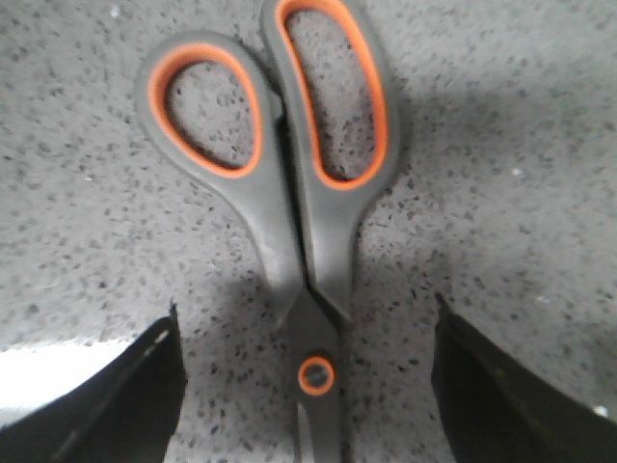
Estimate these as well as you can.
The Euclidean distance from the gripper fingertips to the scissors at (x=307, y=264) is 0.035 meters.
